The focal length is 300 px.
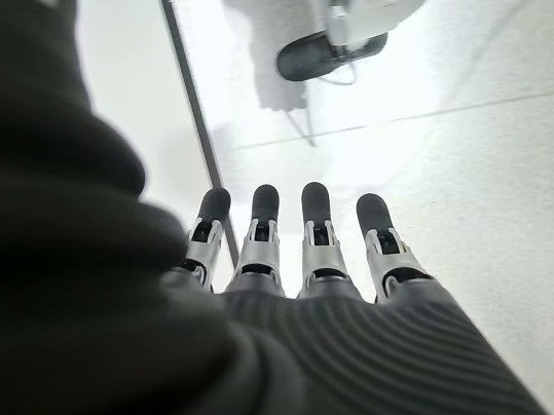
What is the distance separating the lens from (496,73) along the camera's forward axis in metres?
0.472

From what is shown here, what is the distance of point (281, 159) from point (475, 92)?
326mm

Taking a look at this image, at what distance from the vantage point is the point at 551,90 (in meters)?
0.464

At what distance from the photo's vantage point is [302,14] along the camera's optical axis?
0.497 meters

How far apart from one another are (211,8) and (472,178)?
0.528 m

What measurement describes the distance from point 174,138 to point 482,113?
0.475 meters

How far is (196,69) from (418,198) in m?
0.461

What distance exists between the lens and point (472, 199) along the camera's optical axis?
53.5cm

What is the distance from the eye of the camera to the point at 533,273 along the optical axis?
0.552 meters

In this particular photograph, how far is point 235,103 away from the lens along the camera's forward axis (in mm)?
558

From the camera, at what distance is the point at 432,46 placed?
47.8 centimetres

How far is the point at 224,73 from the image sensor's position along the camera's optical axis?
0.544 metres

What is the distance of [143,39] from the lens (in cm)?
37.5

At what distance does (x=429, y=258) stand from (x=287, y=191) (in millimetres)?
288

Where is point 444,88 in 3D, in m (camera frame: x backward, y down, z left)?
(-0.492, -0.188, -0.265)

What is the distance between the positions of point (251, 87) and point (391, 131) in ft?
0.840

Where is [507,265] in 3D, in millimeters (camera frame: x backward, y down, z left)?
(-557, 102, -404)

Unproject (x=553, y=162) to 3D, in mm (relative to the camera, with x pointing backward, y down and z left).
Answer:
(-492, -70, -432)
